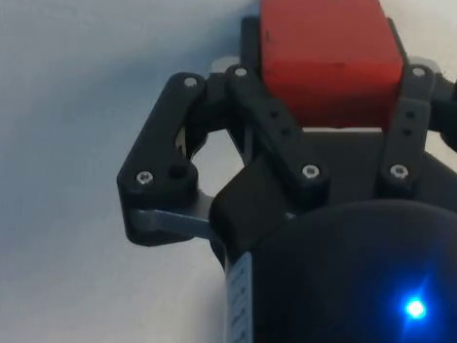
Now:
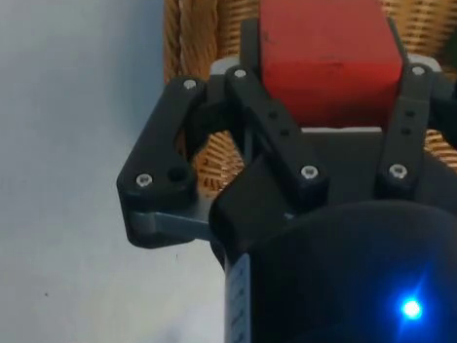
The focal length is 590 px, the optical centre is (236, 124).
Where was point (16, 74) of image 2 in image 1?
out of view
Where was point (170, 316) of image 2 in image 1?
out of view
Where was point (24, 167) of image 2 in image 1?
out of view
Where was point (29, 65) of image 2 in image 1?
out of view
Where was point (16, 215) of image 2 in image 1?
out of view
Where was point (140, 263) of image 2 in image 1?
out of view
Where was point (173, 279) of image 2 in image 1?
out of view
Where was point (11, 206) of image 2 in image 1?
out of view
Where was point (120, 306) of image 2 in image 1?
out of view
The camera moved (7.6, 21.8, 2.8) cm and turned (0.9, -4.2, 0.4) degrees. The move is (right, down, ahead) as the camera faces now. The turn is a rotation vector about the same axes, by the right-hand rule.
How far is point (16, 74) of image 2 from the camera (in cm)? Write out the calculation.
Same point in image 1: out of view, so can't triangulate
Depth ≈ 39.8 cm
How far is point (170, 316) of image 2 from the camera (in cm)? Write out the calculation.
Same point in image 1: out of view, so can't triangulate
Depth ≈ 57.5 cm
